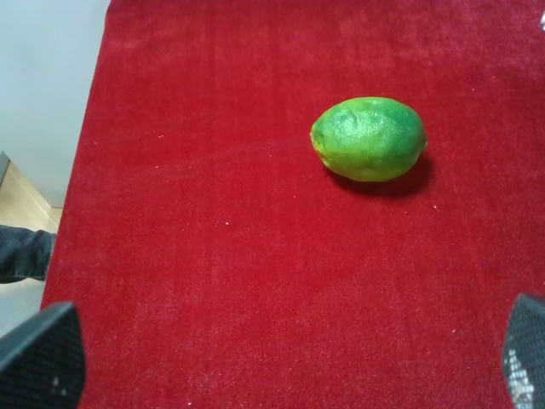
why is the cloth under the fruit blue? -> it's actually red
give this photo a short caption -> a lone lime on red cloth
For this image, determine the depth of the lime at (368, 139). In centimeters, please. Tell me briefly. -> About 35.7 cm from the camera.
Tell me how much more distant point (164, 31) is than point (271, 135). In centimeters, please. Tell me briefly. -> by 7.1 cm
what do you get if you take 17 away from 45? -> taking 17 away from 45 leaves 28.
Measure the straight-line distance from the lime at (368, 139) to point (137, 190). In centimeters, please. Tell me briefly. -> Estimated: 18.4 cm.
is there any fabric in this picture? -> yes, there is
